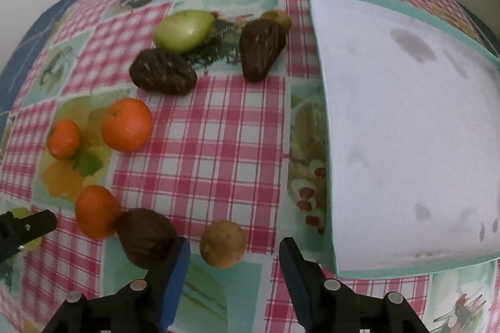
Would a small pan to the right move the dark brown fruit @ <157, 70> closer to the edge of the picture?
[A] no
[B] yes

B

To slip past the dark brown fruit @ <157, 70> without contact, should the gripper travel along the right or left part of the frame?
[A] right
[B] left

A

